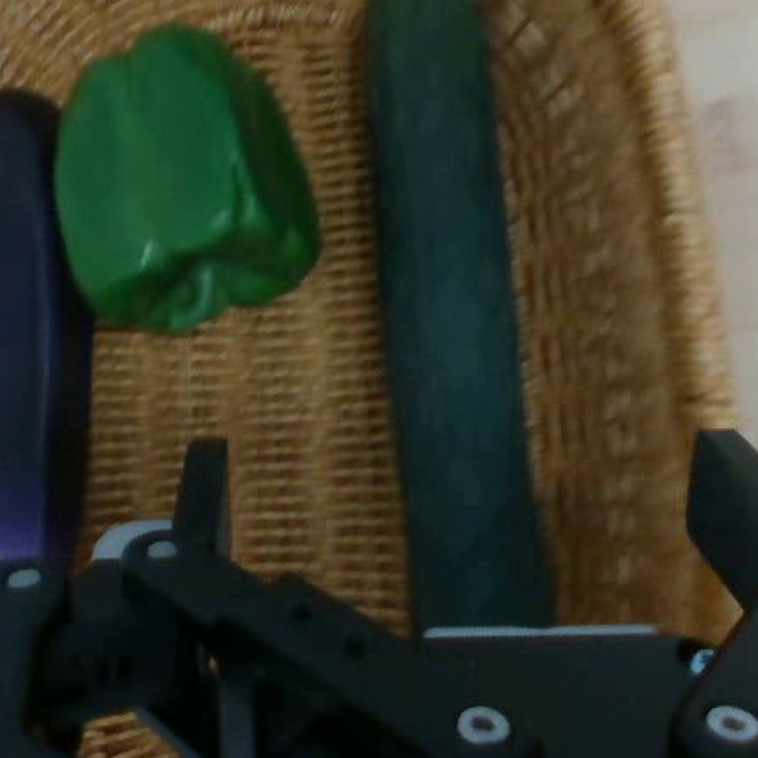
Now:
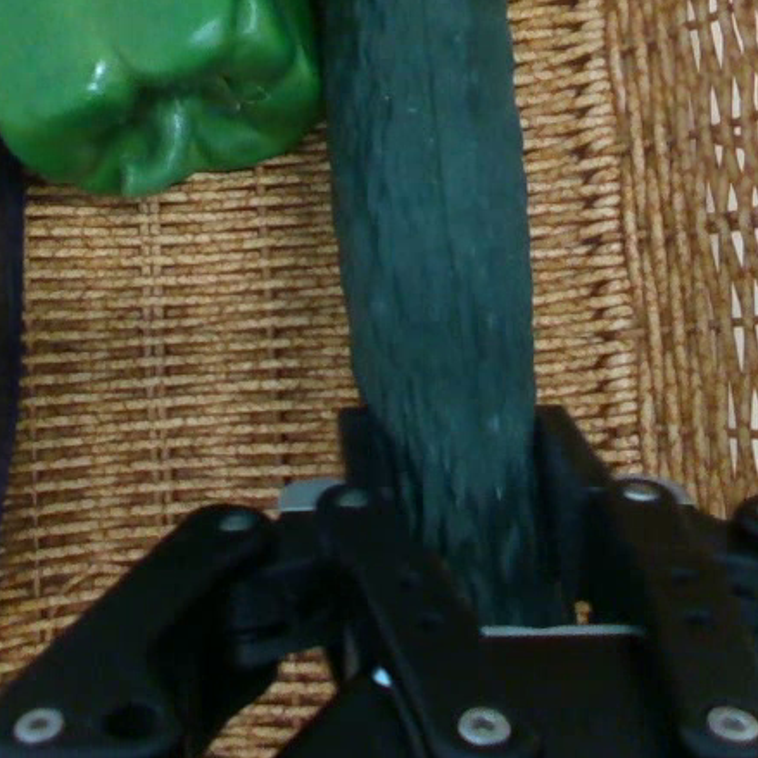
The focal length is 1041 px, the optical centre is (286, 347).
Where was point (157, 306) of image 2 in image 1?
[188, 407]
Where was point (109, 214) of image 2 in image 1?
[154, 338]
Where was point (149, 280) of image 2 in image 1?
[182, 387]
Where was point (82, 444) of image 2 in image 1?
[131, 511]
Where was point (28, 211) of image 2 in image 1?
[95, 337]
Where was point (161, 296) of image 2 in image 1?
[191, 399]
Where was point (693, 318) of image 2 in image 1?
[580, 418]
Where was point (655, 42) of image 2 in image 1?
[551, 212]
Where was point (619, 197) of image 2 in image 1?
[527, 326]
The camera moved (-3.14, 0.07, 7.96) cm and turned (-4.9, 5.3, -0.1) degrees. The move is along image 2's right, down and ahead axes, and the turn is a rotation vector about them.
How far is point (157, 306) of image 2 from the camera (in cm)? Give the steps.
In image 1: (188, 407)
Lens distortion: small
With the camera's turn undone = (188, 407) rotated by (4.9, -5.3, 0.1) degrees = (90, 318)
Disparity in x = 90 − 157 = -67 px
Pixels from centre = 90 − 286 = -196 px
Depth = (focal length × move right − pixels from centre × move ahead) ÷ disparity = (1041 × (-3.14) − (-196) × 7.96) ÷ (-67) = (-3268.74 − (-1560.16)) ÷ (-67) = -1708.58 ÷ (-67) = 25.5 cm
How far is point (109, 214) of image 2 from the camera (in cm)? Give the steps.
In image 1: (154, 338)
Lens distortion: small
With the camera's turn undone = (154, 338) rotated by (4.9, -5.3, 0.1) degrees = (54, 247)
Disparity in x = 54 − 109 = -55 px
Pixels from centre = 54 − 286 = -232 px
Depth = (focal length × move right − pixels from centre × move ahead) ÷ disparity = (1041 × (-3.14) − (-232) × 7.96) ÷ (-55) = (-3268.74 − (-1846.72)) ÷ (-55) = -1422.02 ÷ (-55) = 25.9 cm
